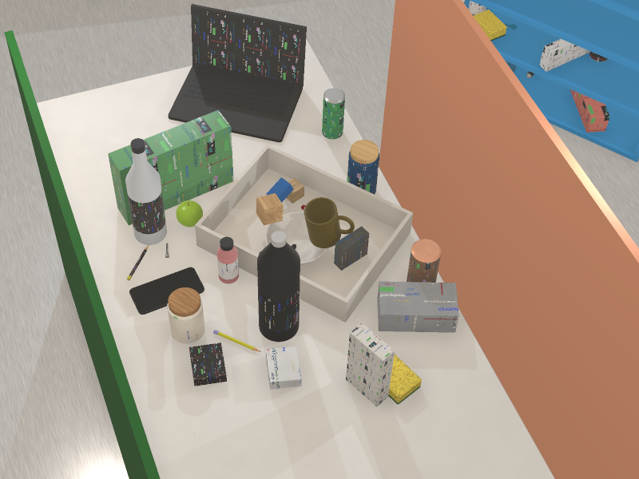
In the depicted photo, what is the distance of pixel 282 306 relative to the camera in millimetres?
2331

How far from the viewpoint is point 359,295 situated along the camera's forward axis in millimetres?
2478

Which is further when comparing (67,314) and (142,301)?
(67,314)

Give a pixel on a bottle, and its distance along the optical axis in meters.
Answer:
(228, 261), 2.462 meters

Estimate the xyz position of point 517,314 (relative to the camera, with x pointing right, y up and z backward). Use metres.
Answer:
(0.510, -0.192, -2.876)

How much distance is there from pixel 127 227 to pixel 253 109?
0.476 meters

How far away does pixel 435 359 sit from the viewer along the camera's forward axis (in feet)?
7.924

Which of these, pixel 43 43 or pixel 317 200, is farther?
pixel 43 43

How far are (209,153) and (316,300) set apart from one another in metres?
0.435

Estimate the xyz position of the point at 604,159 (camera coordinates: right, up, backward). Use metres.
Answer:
(0.962, 0.271, -3.784)

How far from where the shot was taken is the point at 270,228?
257.6cm

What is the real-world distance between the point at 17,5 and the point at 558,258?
2.516 meters

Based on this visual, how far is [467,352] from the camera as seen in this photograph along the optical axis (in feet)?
7.969

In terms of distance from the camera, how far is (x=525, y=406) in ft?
9.843

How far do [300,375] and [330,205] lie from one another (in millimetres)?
402

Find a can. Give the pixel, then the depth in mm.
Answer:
(333, 113), 2738 mm

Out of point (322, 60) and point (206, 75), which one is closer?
point (206, 75)

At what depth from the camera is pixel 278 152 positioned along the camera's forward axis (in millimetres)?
2680

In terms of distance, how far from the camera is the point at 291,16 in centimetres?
419.8
